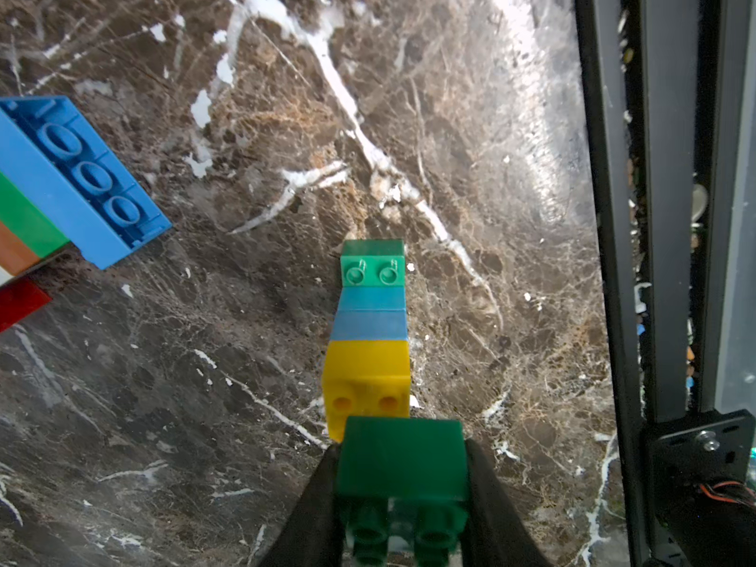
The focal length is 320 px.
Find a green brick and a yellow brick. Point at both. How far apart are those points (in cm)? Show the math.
Green brick: pixel (372, 261), depth ≈ 15.5 cm
Yellow brick: pixel (366, 379), depth ≈ 11.5 cm
Offset in the image plane ≈ 4.2 cm
Depth offset = 15.5 − 11.5 = 4.0 cm
Distance = √(offset in the image plane² + depth offset²) = √(4.2² + 4.0²) = 5.8 cm
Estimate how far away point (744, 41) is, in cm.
12.9
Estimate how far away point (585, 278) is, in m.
0.182
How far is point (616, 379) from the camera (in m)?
0.223
